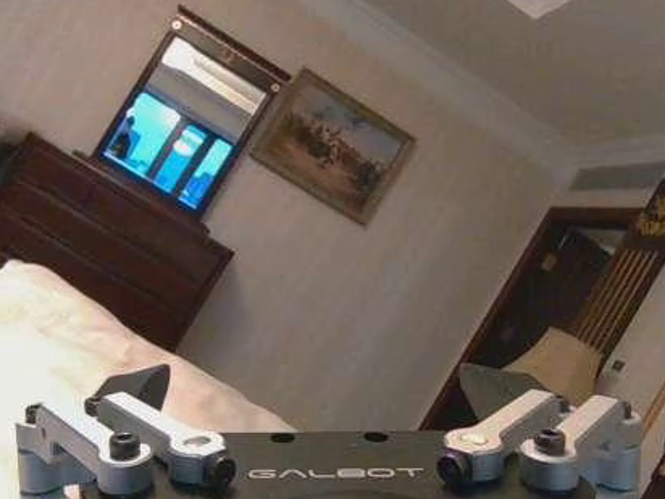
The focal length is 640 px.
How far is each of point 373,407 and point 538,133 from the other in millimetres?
1961

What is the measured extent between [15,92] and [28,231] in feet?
2.995

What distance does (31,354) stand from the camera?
107.9 centimetres

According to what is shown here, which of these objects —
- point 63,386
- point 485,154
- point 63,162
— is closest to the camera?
point 63,386

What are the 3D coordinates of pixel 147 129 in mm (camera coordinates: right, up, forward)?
(-1038, 672, 3491)

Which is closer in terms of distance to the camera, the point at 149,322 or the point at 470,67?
the point at 149,322

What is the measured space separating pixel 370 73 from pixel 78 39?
167.9 centimetres

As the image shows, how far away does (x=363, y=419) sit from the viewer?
12.776 ft

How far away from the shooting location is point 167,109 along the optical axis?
137.99 inches

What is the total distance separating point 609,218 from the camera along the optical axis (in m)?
3.428

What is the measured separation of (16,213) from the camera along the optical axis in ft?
9.686

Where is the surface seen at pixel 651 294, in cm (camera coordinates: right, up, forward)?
(136.6, -19.3, 285.0)

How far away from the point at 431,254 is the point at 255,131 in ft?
4.238

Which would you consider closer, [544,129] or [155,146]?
[155,146]

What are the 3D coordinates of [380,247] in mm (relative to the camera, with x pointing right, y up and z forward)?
(279, 12, 3858)

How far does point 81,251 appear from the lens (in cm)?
302.5

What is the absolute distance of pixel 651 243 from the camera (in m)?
2.996

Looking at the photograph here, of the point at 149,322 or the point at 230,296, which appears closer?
the point at 149,322

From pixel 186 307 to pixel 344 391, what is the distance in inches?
47.72

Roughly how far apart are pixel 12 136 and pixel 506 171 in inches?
110.43

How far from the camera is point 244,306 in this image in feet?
12.183

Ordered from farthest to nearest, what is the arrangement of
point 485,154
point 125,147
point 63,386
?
point 485,154, point 125,147, point 63,386

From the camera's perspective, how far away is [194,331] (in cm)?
366.3
